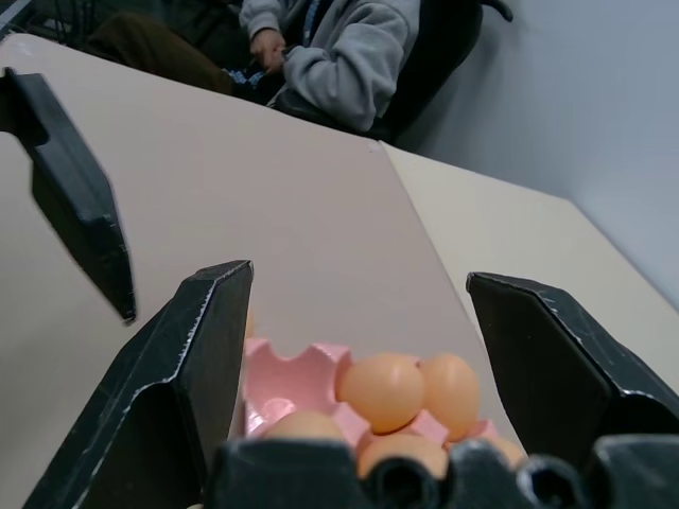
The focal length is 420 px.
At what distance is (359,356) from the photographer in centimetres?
26.6

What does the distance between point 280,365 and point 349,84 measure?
727 mm

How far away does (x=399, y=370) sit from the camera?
0.697ft

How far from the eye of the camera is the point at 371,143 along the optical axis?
56.4 cm

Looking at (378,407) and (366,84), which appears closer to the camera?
(378,407)

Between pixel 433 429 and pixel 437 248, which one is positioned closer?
pixel 433 429

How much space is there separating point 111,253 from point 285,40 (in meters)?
1.101

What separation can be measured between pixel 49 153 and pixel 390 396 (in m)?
0.171

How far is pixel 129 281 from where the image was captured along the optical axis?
120mm

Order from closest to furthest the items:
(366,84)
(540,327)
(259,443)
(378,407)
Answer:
1. (259,443)
2. (540,327)
3. (378,407)
4. (366,84)

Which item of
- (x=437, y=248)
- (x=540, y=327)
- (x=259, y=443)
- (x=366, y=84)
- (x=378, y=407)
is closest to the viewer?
(x=259, y=443)

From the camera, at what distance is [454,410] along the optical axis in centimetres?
22.0

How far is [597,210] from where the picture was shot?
2.261 feet

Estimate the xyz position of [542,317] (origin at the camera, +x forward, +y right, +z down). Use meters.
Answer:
(0.072, 0.036, 0.011)

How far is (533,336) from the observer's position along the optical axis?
7.5cm

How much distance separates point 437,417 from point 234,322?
6.51 inches

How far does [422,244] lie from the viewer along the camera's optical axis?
41.2 cm

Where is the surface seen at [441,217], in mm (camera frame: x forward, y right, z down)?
(473, 120, -40)

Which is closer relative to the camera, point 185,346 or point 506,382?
point 185,346

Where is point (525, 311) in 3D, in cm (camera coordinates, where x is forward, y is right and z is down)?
(7.8, 3.5, 1.1)

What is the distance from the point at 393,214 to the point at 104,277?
0.345m

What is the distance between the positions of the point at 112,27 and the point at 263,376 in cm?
91.2

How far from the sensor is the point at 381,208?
17.11 inches
